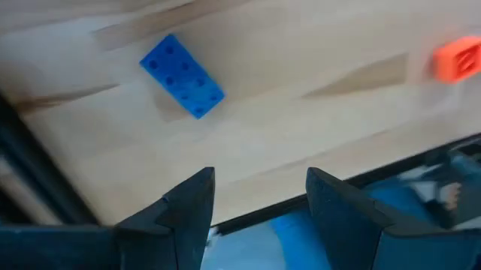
Which way should the gripper move sideways to back away from the orange block near 457,58, right or left, from the camera's view? left
In a mirrored copy of this image, which would be further right, the orange block near 457,58 or the blue block near 183,66? the blue block
